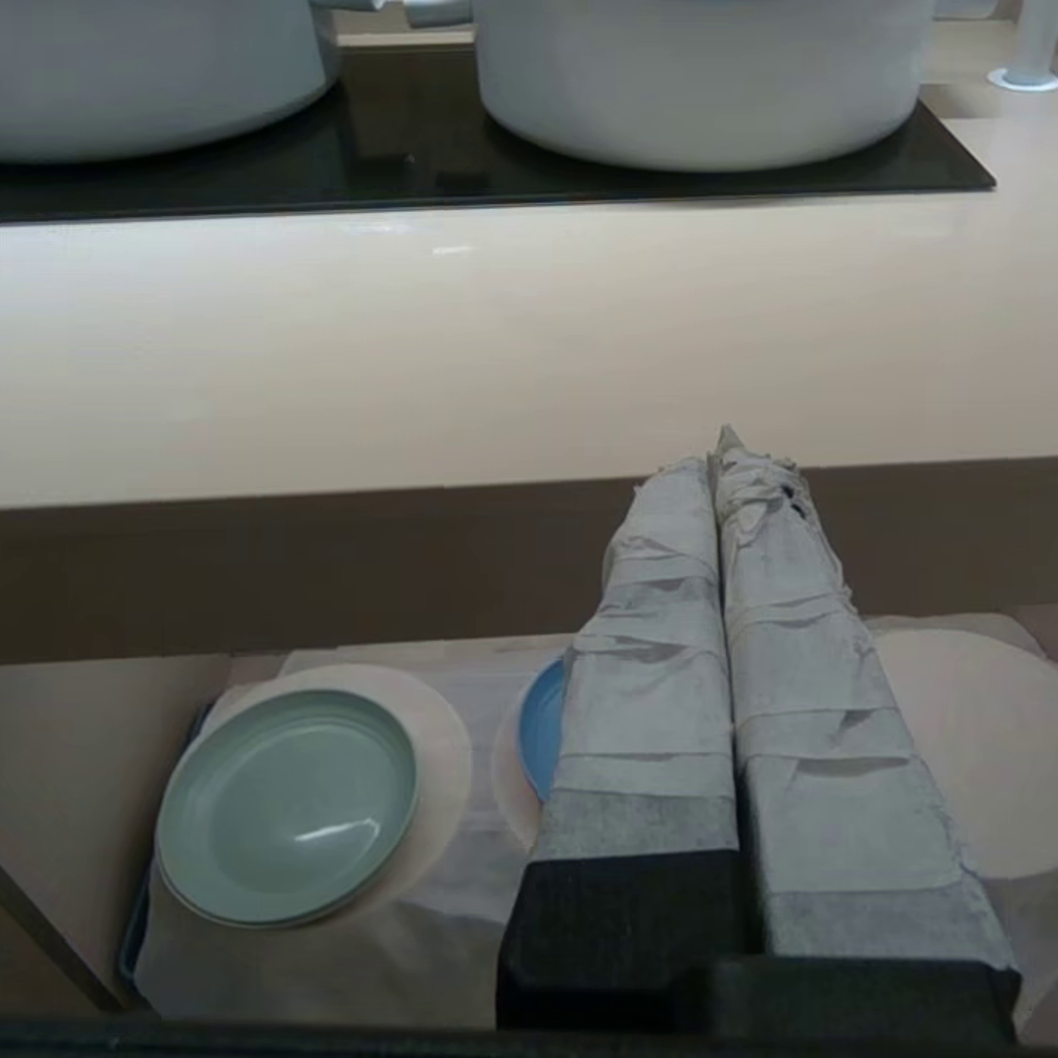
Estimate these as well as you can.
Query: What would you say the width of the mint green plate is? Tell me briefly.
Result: The mint green plate: about 18.7 centimeters.
